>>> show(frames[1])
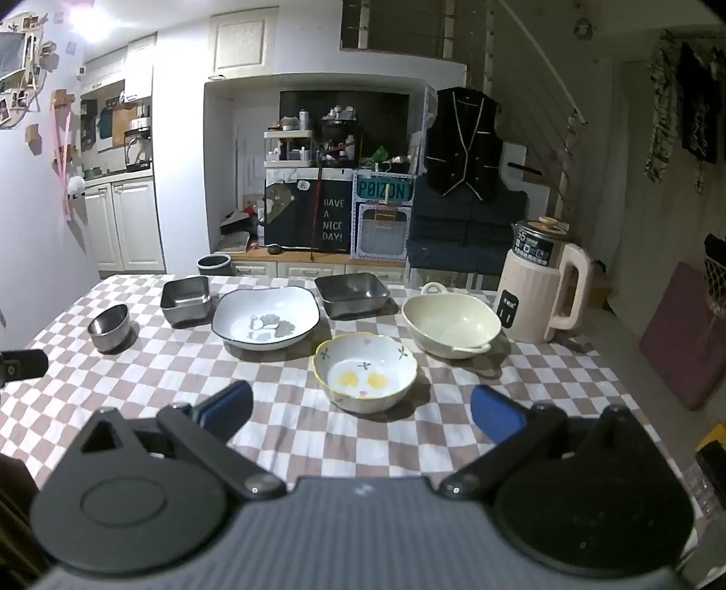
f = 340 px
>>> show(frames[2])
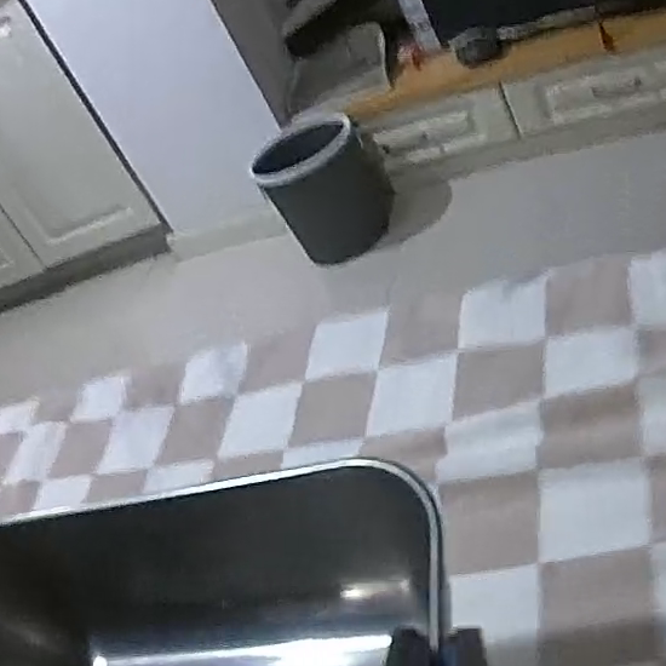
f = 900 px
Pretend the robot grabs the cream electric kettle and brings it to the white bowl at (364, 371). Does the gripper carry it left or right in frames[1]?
left
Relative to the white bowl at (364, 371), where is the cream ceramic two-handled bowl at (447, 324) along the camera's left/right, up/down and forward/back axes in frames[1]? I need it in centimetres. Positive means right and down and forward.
(15.8, -6.4, 13.0)
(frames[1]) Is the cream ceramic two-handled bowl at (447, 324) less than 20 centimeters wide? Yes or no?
Yes
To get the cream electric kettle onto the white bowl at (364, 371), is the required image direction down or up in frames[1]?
down
